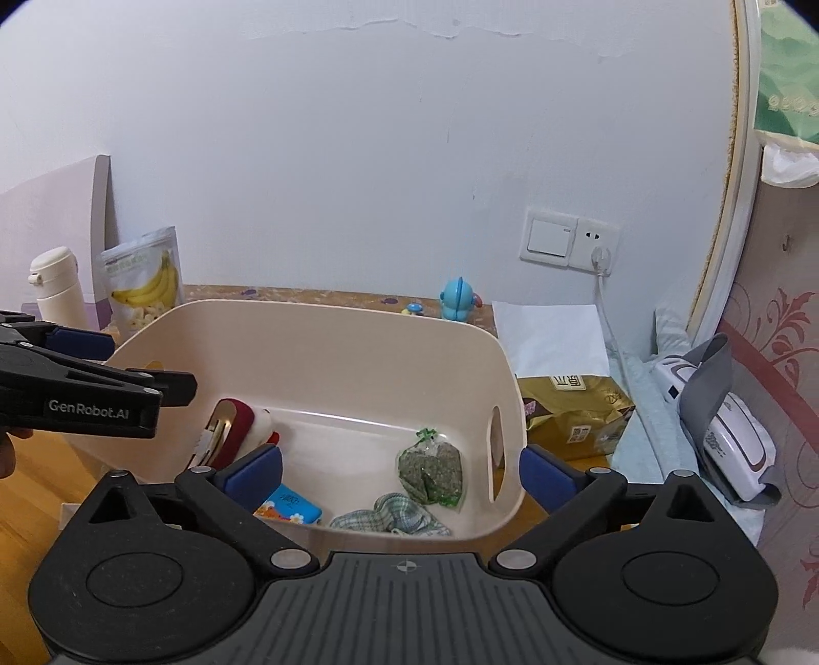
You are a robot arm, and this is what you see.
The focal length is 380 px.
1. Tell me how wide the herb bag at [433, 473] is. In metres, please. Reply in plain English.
To grasp the herb bag at [433, 473], the gripper must open about 0.052 m.
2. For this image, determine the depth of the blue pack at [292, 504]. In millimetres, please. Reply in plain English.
The camera sees the blue pack at [292, 504] at a depth of 265 mm.
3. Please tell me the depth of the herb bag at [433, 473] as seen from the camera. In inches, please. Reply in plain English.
The herb bag at [433, 473] sits 11.2 in from the camera.
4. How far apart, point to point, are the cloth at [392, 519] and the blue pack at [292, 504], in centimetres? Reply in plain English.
The distance from the cloth at [392, 519] to the blue pack at [292, 504] is 7.8 cm.
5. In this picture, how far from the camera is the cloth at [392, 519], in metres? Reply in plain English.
The depth of the cloth at [392, 519] is 0.248 m.
